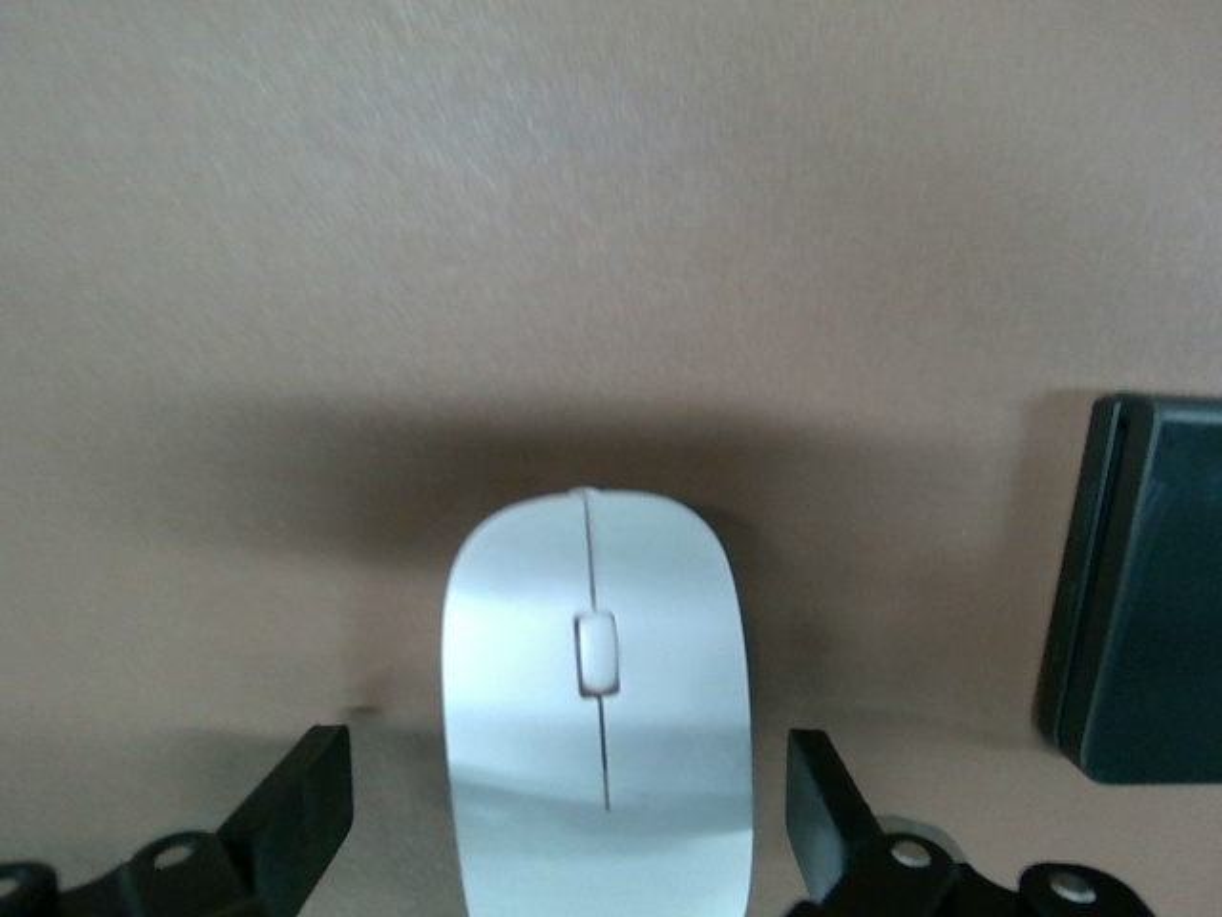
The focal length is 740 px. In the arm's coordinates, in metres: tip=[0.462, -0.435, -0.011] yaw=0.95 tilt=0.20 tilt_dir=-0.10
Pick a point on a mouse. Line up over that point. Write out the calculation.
Mouse: pixel (594, 705)
Going straight down, the gripper lands at: (570, 746)
Offset right in the picture ≈ 0.004 m
Offset up in the picture ≈ 0.025 m
Picture right, in the arm's axes = (cos(yaw), sin(yaw)) = (cos(0.95), sin(0.95)) = (0.582, 0.813)
Picture up, in the arm's axes = (-sin(yaw), cos(yaw)) = (-0.813, 0.582)
Move = offset right × picture right + offset up × picture up = 0.004 × (0.582, 0.813) + 0.025 × (-0.813, 0.582) = (-0.018, 0.018) m
Goal = tip + move = (0.462, -0.435) + (-0.018, 0.018) = (0.444, -0.417) m
Length of the move = √((-0.018)² + 0.018²) = 0.025 m
Lined up before moving (within 0.02 m)? 0.025 ≥ 0.02, so no
